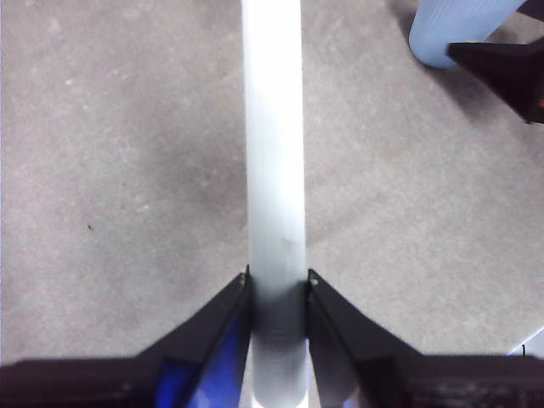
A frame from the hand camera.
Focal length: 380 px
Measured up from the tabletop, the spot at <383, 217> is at 0.0 cm.
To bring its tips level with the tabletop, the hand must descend 17.0 cm.
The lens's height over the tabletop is 30.5 cm.
